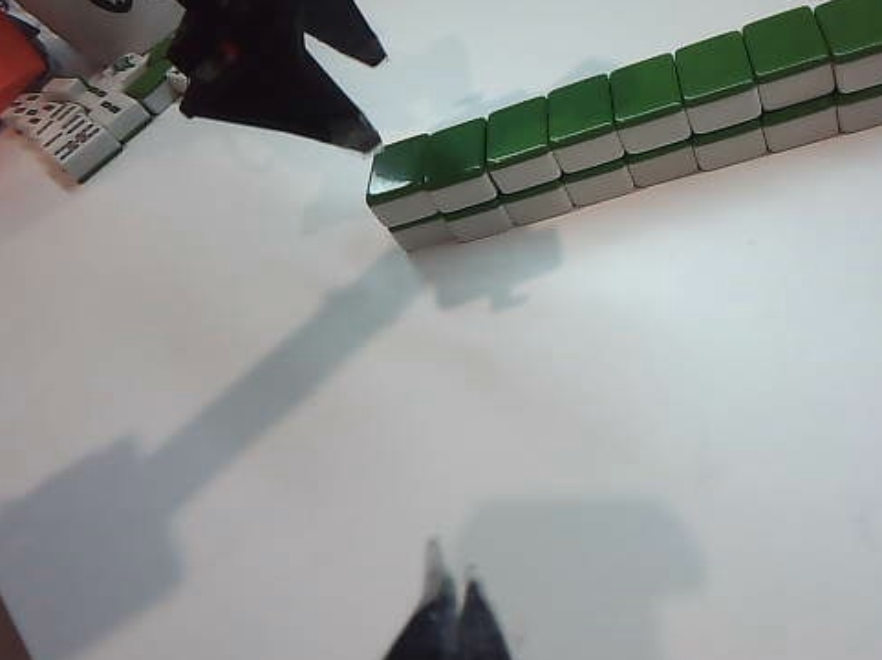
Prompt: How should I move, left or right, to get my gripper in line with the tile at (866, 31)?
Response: right

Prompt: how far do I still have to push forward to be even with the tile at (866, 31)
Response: 30.3 cm

